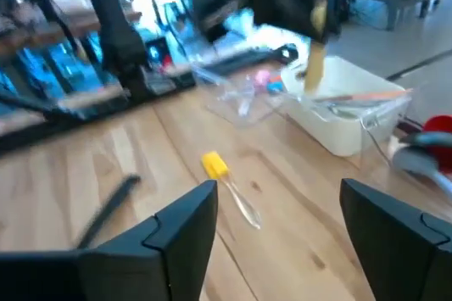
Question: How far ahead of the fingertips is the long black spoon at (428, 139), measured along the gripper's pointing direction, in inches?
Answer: about 9.7 in

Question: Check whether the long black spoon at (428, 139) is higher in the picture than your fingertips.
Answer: yes

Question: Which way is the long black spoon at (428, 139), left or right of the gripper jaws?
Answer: right

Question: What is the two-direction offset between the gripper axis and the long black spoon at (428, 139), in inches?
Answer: right 8.4 in, down 2.5 in

